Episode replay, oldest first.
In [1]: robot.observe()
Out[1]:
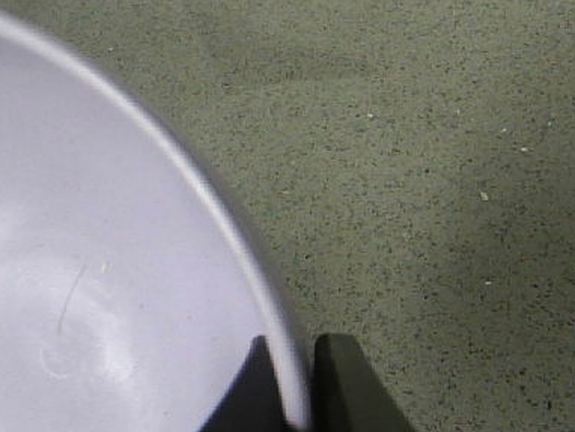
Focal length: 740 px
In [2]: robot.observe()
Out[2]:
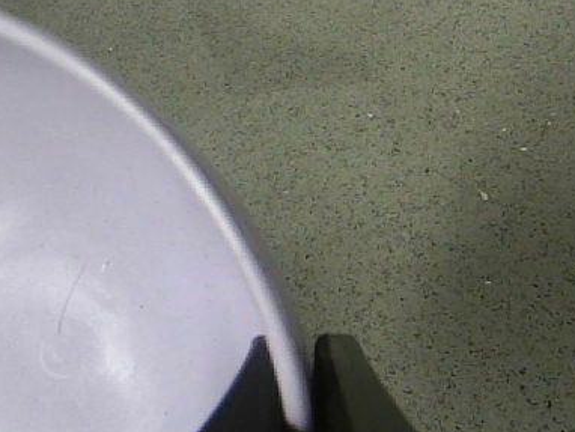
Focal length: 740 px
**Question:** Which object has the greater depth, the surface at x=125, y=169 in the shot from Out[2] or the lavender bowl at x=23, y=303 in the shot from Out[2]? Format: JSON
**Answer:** {"result": "lavender bowl at x=23, y=303 in the shot from Out[2]"}

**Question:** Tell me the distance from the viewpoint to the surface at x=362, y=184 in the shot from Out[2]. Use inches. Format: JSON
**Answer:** {"result_in": 19}

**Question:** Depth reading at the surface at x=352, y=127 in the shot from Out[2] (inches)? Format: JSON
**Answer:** {"result_in": 20}

